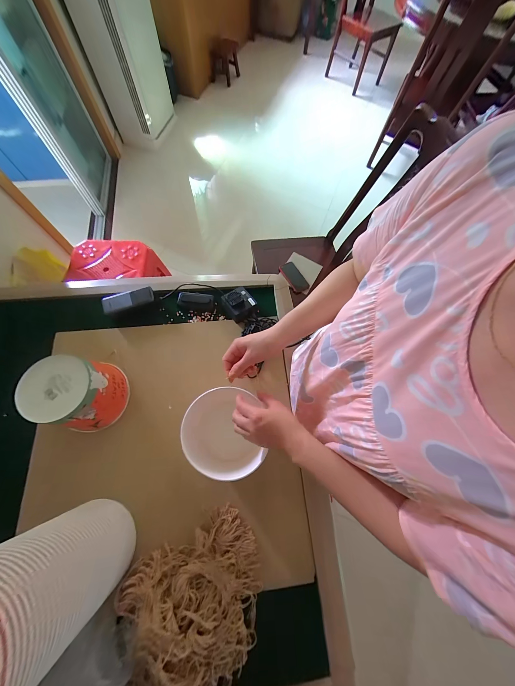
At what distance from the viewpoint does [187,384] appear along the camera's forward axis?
59.1cm

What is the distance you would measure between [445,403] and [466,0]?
2.317 m

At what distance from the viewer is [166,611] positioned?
37.9 centimetres

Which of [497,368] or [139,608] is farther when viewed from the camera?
[139,608]

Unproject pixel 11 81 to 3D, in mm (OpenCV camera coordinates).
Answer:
(-1289, -1367, 1211)

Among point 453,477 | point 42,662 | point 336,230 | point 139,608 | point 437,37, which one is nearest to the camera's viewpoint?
point 453,477

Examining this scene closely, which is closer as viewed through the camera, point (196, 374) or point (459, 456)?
point (459, 456)

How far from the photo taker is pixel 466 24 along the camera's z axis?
1293 millimetres

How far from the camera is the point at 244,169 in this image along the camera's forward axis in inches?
83.01

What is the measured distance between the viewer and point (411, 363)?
228 mm

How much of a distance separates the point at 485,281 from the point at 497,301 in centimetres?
1.7

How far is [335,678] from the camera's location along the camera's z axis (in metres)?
0.408

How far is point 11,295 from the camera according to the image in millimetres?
651

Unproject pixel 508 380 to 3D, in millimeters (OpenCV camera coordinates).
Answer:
(181, 27, 167)

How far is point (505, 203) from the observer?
17.5 cm

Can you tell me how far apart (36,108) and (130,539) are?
2.224 meters

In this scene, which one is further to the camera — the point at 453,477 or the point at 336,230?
the point at 336,230

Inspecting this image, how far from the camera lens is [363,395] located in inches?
11.10

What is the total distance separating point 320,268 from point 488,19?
1721 millimetres

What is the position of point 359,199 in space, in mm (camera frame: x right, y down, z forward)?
(447, -634, 1019)

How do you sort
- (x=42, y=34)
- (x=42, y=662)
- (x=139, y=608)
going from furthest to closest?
(x=42, y=34) > (x=139, y=608) > (x=42, y=662)

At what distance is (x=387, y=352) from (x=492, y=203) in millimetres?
147
